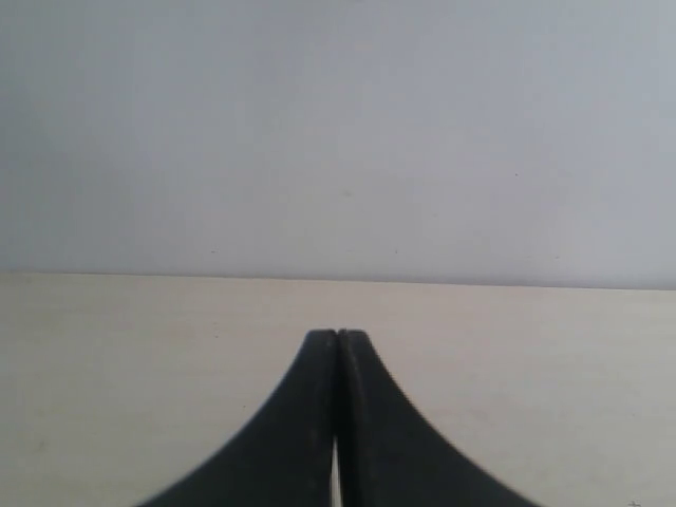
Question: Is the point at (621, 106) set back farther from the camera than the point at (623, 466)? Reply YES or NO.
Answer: YES

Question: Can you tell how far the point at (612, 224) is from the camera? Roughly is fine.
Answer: 31 inches

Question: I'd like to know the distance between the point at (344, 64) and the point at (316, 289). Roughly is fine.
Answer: 11 inches

